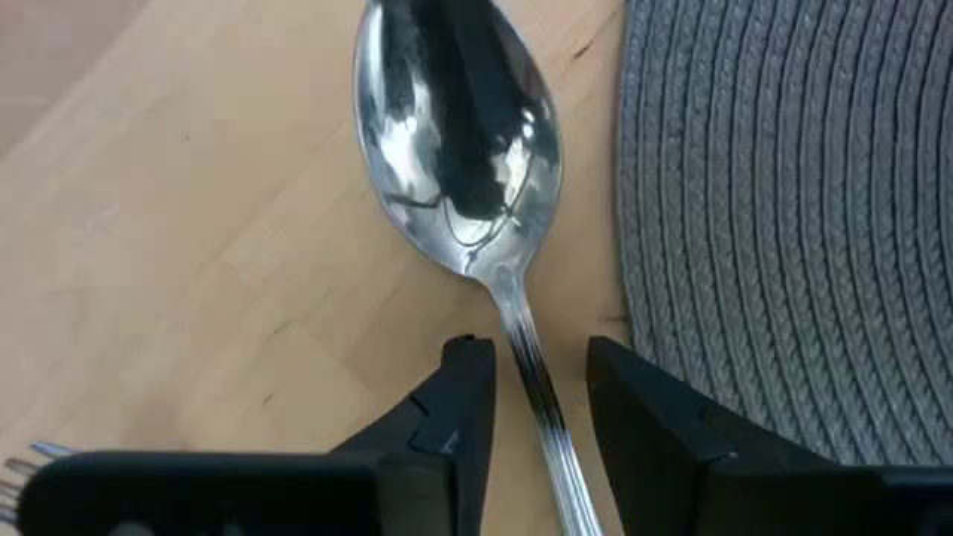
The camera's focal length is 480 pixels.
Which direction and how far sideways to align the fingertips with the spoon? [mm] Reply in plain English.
Maybe 15 mm to the left.
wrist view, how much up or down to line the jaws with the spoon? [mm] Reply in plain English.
Nudge it 50 mm up.
